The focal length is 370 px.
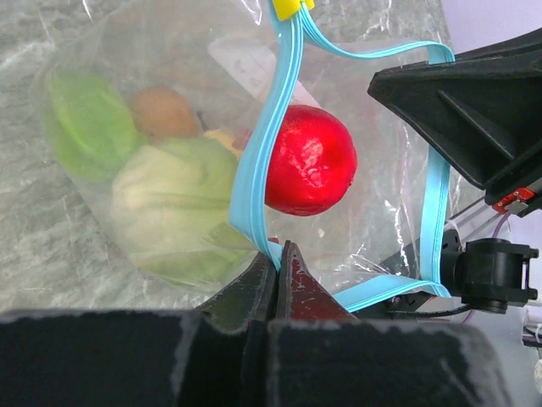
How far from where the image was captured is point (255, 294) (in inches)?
3.50

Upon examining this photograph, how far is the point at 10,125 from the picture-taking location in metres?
0.287

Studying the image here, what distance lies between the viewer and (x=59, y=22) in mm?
312

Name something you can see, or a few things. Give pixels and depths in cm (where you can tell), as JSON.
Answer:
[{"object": "pale green leafy vegetable", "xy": [169, 208]}, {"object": "teal-blue plastic zipper strip", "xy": [252, 181]}, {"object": "round red fruit", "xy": [309, 162], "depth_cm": 21.2}]

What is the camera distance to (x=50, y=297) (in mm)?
289

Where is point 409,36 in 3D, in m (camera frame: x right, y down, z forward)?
(0.225, -0.270, 0.575)

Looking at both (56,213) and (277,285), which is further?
(56,213)

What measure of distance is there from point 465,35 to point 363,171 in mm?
380

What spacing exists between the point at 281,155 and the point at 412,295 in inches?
14.63

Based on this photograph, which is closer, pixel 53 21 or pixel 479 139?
pixel 479 139

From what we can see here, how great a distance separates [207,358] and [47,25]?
1.168ft

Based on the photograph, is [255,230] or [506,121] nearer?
[255,230]

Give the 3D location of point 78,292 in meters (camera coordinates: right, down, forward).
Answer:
(-0.151, 0.070, 0.299)

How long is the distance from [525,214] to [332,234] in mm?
283

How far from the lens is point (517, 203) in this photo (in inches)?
6.50

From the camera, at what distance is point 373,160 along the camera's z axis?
1.634ft

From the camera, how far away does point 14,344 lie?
0.110 ft

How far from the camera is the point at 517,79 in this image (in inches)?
5.93
